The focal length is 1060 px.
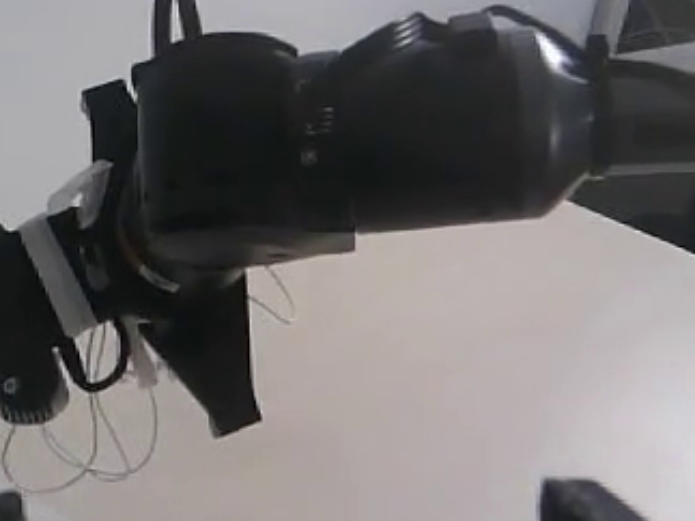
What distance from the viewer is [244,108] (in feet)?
1.031

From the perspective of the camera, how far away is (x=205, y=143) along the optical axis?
1.031ft

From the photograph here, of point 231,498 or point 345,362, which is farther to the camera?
point 345,362

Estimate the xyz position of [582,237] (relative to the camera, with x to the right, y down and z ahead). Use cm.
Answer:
(21.8, -2.1, 101.2)

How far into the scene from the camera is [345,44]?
113.8cm

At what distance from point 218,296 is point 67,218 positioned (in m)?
0.061

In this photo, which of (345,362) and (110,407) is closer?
(110,407)

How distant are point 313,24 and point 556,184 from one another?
0.786m

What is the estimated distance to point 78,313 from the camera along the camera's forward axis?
1.258 feet

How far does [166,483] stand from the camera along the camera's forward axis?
65.8 centimetres

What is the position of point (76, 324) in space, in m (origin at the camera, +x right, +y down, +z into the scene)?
(-0.100, 0.023, 0.385)

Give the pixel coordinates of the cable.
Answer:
(104, 444)

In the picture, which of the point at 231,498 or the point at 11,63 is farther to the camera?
the point at 11,63

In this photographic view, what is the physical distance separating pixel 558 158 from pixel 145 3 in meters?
0.632

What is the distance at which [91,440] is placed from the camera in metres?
0.680

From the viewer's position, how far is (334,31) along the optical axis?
1.114 meters

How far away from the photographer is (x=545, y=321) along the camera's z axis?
0.878m

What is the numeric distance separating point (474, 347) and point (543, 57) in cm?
52.8
